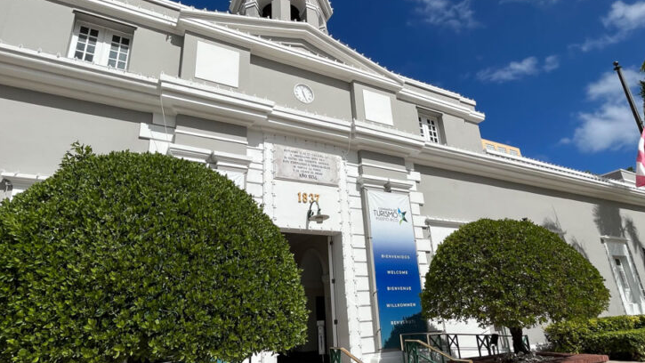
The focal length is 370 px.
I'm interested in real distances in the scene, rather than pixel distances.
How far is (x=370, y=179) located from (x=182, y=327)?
22.6ft

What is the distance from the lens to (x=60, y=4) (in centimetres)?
822

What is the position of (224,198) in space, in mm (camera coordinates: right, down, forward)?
(-1246, 223, 4763)

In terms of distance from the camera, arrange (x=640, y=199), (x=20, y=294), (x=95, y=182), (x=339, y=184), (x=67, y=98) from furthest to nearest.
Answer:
(x=640, y=199)
(x=339, y=184)
(x=67, y=98)
(x=95, y=182)
(x=20, y=294)

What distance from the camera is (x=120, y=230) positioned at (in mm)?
3875

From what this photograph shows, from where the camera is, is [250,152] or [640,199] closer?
[250,152]

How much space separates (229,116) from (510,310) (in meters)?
6.93

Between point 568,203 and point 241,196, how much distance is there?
13918 millimetres

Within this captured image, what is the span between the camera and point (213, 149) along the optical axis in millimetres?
8202

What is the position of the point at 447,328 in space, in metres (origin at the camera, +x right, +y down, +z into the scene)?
(3.26, 3.81, 9.53)

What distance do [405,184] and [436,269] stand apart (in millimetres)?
2979

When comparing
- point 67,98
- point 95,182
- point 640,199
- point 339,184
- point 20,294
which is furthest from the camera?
point 640,199

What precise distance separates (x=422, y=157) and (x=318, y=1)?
775 centimetres

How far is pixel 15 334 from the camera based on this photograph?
3.34 m

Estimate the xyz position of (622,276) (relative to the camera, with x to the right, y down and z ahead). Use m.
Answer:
(11.68, 3.69, 14.26)

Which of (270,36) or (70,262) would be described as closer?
(70,262)

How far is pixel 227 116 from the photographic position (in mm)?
8451

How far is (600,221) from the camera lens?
14741 millimetres

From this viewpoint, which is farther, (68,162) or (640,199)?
(640,199)

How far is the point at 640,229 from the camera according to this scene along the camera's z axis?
15.8 m

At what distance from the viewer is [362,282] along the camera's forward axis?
8.86m

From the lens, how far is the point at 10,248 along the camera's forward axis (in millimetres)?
3636

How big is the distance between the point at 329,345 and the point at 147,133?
701 centimetres
